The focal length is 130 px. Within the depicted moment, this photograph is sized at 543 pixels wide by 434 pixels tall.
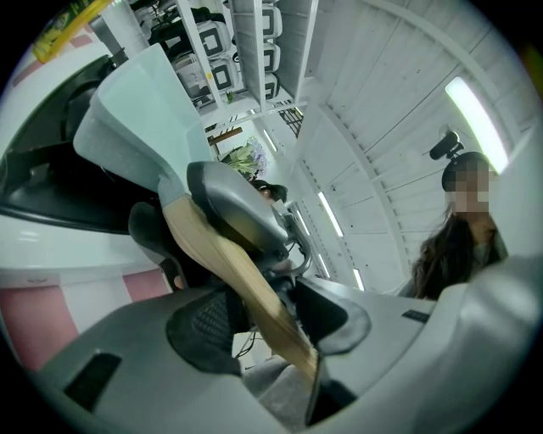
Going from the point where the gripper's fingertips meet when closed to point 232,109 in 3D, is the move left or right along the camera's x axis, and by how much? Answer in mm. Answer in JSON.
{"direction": "left", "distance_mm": 494}

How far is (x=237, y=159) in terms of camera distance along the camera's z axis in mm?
417

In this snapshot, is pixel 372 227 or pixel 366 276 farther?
pixel 366 276

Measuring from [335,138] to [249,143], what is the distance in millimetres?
2644

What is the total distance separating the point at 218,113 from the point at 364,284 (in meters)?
5.282

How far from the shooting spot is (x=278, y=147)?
15.127ft

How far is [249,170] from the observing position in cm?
45.4

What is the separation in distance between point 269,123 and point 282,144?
111.8cm

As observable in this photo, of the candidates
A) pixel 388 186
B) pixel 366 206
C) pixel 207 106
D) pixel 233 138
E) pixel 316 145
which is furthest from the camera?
pixel 233 138

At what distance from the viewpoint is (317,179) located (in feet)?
12.100

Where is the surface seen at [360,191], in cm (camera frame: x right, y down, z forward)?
(183.2, -51.4, 229.1)

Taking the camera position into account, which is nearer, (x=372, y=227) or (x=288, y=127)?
(x=372, y=227)

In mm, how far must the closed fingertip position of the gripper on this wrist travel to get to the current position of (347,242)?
4212

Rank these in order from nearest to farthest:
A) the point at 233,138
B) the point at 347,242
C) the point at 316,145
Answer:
the point at 316,145 → the point at 347,242 → the point at 233,138

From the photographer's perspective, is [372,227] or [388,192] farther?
[372,227]

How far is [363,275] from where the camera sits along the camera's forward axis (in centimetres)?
320.6

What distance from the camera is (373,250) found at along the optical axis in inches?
98.00

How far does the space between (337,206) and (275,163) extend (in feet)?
9.565

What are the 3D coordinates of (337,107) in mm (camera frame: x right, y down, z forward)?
(1184, -1958, 1708)

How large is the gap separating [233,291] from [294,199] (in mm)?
5010

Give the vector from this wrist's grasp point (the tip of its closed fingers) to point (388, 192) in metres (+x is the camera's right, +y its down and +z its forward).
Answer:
(1.903, -0.448, 1.527)

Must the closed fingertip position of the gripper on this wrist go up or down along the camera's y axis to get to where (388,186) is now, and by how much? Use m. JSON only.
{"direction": "up", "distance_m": 0.535}

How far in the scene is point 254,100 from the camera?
129.6cm

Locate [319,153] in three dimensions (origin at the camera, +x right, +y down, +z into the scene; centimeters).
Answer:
(125.0, -164.6, 297.1)

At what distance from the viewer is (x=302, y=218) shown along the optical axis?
16.956ft

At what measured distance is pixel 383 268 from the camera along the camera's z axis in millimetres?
2297

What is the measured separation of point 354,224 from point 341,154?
1727mm
